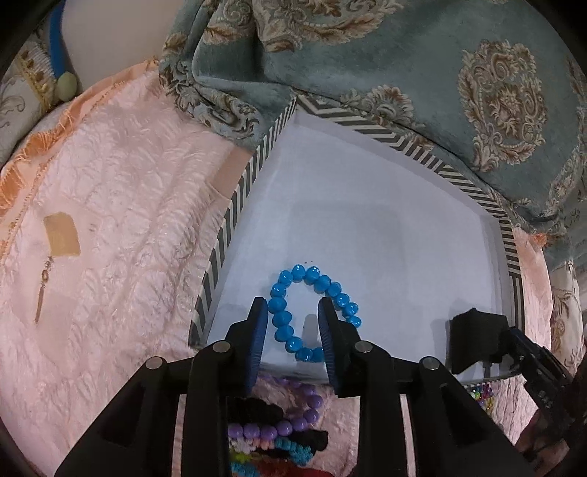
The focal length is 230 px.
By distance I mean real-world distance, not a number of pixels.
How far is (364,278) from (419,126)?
0.207 metres

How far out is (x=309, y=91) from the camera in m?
0.214

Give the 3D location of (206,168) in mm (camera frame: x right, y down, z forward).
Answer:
(-73, -65, 171)

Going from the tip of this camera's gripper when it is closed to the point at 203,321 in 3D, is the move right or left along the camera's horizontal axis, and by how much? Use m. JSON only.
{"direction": "left", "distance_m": 0.046}

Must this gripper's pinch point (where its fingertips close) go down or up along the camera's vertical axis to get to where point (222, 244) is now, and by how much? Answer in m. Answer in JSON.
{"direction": "up", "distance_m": 0.036}

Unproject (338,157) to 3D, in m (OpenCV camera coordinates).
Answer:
(0.042, -0.084, 0.200)

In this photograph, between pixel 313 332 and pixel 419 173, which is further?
pixel 419 173

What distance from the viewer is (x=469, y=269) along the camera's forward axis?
0.193 m

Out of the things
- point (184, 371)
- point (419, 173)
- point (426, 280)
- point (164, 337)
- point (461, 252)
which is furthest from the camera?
point (419, 173)

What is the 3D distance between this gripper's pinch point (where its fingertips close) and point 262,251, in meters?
0.041

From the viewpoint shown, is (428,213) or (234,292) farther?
(428,213)

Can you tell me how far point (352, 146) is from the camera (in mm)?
212

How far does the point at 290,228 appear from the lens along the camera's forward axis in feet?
0.528

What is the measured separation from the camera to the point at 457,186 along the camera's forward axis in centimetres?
22.0

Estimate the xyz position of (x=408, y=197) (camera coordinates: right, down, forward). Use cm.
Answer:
(11.7, -5.0, 20.6)

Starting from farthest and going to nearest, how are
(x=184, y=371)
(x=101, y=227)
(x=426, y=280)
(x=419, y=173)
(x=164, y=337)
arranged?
1. (x=419, y=173)
2. (x=426, y=280)
3. (x=101, y=227)
4. (x=164, y=337)
5. (x=184, y=371)

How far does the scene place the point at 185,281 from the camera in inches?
5.04

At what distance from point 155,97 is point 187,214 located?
0.202 metres

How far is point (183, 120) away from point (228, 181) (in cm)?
11.1

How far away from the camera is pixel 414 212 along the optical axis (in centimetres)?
19.9

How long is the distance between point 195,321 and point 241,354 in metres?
0.033

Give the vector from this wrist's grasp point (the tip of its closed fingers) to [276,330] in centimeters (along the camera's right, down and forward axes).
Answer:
(-1.0, 1.6, 0.0)

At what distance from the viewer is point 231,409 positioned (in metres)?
0.094

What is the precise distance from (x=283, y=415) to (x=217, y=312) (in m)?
0.072

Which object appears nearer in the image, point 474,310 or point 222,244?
point 222,244

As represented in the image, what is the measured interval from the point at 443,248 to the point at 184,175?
0.251 meters

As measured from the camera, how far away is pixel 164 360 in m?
0.068
